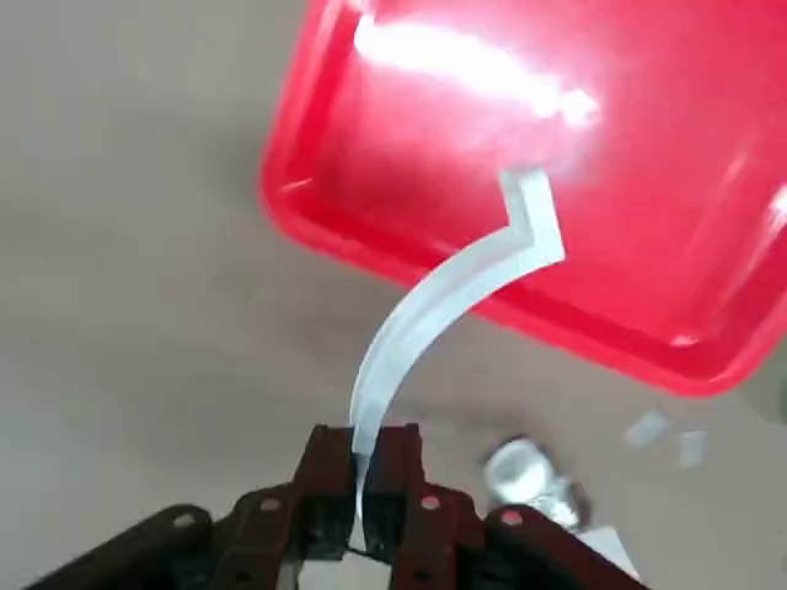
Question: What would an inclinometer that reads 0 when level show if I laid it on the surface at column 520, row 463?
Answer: about 79°

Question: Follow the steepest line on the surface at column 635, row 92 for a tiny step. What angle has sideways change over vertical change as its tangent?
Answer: about 90°

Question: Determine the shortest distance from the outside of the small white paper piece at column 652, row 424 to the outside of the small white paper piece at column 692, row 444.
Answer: about 1.5 cm

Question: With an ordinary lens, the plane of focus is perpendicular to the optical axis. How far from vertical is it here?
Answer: about 70°

